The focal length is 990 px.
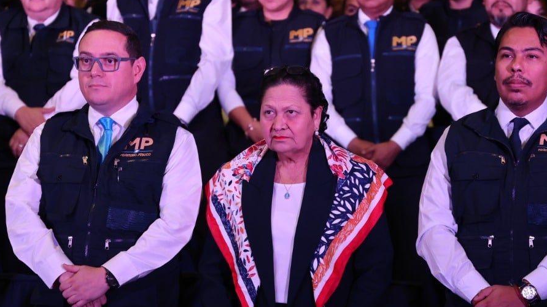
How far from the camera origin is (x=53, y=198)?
10.8 feet

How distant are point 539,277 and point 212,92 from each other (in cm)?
209

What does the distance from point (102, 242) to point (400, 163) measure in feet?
5.50

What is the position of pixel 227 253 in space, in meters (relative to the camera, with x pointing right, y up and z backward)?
(-0.14, -0.31, -3.04)

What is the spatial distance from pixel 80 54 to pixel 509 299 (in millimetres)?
1600

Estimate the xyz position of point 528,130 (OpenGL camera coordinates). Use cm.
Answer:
(82, 8, -315)

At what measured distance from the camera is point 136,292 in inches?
125

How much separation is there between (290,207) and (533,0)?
2248mm

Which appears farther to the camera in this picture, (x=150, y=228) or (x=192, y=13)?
(x=192, y=13)

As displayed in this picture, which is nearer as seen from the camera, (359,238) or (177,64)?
(359,238)

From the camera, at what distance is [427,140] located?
4564mm

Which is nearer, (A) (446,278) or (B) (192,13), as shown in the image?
(A) (446,278)

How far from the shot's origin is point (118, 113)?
3.35 m

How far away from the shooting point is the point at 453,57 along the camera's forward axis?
4343 mm

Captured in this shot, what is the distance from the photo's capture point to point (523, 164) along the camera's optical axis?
3.08 metres

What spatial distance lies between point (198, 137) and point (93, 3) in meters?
1.73

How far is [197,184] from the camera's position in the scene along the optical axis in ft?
10.9

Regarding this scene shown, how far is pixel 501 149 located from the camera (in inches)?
123

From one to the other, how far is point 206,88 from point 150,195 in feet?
4.50

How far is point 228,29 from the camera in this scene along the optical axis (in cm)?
469

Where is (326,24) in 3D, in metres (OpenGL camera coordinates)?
(0.25, 0.61, -4.65)
